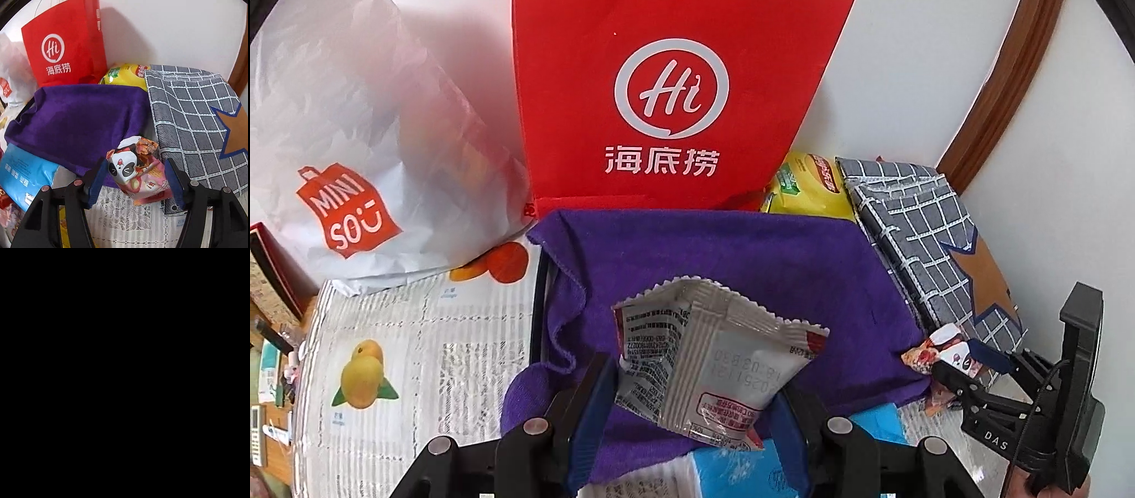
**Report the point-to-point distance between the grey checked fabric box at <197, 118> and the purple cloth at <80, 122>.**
The grey checked fabric box at <197, 118> and the purple cloth at <80, 122> sit about 242 mm from each other.

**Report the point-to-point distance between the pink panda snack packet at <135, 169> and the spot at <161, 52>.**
The pink panda snack packet at <135, 169> and the spot at <161, 52> sit about 347 mm from each other.

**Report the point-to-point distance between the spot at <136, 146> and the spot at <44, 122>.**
The spot at <136, 146> and the spot at <44, 122> sit about 261 mm from each other.

